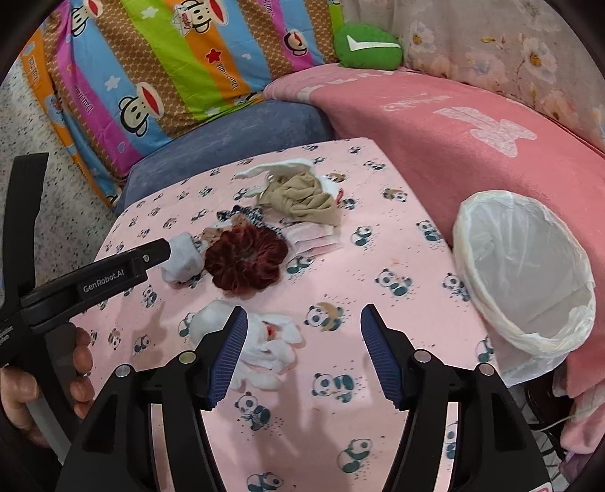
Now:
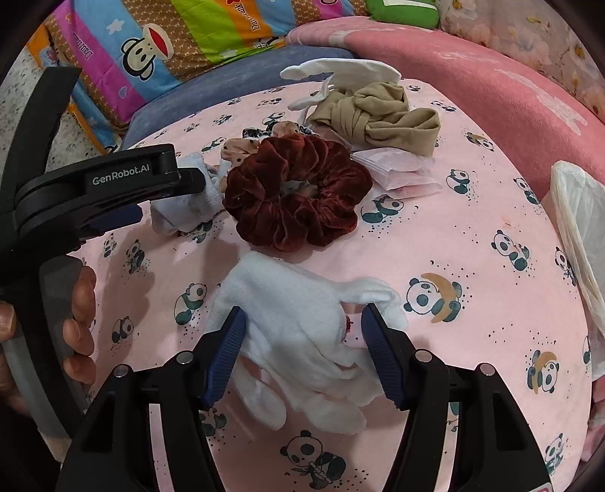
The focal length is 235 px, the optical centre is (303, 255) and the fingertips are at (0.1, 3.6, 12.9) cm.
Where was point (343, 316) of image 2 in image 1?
[265, 329]
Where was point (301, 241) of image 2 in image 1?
[247, 287]
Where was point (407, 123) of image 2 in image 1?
[313, 205]
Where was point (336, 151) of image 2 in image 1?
[264, 233]
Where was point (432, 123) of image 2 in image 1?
[327, 204]
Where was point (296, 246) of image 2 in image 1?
[246, 290]
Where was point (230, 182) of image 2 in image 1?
[206, 258]
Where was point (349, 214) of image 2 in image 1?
[274, 270]
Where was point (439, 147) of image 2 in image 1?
[354, 208]
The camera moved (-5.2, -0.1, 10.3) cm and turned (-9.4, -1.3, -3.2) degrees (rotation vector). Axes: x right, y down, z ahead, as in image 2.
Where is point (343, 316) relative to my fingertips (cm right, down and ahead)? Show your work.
Match in image 1: (265, 329)
Lens distortion: small
Corrected for the turn = (265, 329) rotated by (9.4, 1.3, 3.2) degrees = (269, 286)
Parallax in x = 269 - 343 = -74 px
Pixels from centre = 269 - 303 = -34 px
Depth = (focal length * move right - pixels from centre * move ahead) / parallax = (235 * (-5.2) - (-34) * 10.3) / (-74) = (-1222 - (-350.2)) / (-74) = -871.8 / (-74) = 11.8 cm
Right of the camera ~ 2.1 cm
Down from the camera ~ 3.2 cm
From the fingertips = (right, down, depth) - fingertips = (2.1, 3.2, 11.8) - (0.1, 3.6, 12.9) = (2.0, -0.4, -1.1) cm
Is that point where the fingertips would close? yes
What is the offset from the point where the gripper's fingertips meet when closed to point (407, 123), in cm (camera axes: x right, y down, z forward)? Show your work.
Match in image 1: (313, 205)
Lens distortion: too large to triangulate
Estimated depth ~ 13.3 cm
Right of the camera ~ 7.2 cm
Down from the camera ~ -9.1 cm
From the fingertips = (right, down, depth) - fingertips = (7.2, -9.1, 13.3) - (0.1, 3.6, 12.9) = (7.1, -12.7, 0.4) cm
Is that point where the fingertips would close? no
